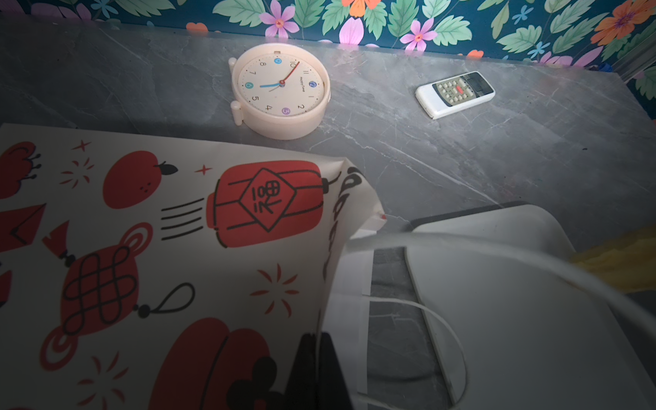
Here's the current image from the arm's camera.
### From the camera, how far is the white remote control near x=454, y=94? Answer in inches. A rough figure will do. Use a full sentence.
Seen from the camera, the white remote control near x=454, y=94 lies at a depth of 16 in.

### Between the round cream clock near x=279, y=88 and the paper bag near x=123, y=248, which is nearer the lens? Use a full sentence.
For the paper bag near x=123, y=248 versus the round cream clock near x=279, y=88, closer to the camera is the paper bag.

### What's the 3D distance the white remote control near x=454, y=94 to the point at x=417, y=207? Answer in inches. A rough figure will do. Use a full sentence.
The point at x=417, y=207 lies at a distance from the white remote control near x=454, y=94 of about 8 in.

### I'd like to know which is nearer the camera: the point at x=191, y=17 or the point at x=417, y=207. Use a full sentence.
Comparing how far the point at x=191, y=17 and the point at x=417, y=207 are from the camera, the nearer is the point at x=417, y=207.

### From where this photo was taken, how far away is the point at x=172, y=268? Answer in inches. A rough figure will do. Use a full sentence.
The camera's distance to the point at x=172, y=268 comes out to 7 in.

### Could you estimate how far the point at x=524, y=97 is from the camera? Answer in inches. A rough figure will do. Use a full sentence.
The z-distance from the camera to the point at x=524, y=97 is 18 in.

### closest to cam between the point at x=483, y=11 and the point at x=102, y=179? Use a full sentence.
In the depth comparison of the point at x=483, y=11 and the point at x=102, y=179, the closer one is the point at x=102, y=179.

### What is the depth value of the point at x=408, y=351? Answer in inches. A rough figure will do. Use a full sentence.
The camera is separated from the point at x=408, y=351 by 10 in.

